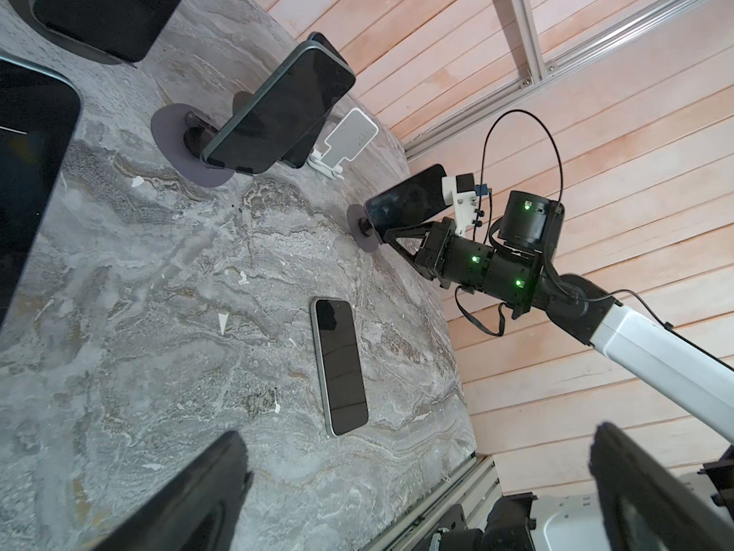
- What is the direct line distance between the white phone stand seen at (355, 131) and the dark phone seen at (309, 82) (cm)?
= 23.2
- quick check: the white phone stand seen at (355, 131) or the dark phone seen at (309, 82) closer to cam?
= dark phone
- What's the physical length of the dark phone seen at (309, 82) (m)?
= 0.145
